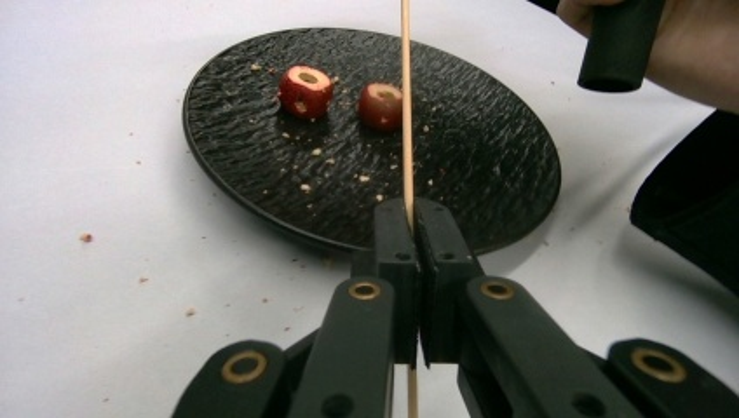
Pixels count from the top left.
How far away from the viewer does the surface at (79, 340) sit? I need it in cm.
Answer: Around 12.6 centimeters
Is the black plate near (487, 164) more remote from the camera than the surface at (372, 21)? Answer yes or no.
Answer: No
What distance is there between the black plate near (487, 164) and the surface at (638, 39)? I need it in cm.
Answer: Around 8.9 centimeters
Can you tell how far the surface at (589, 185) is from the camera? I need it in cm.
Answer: Around 24.3 centimeters
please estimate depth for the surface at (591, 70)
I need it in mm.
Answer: Around 156 millimeters
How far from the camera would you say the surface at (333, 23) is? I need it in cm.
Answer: Around 33.8 centimeters
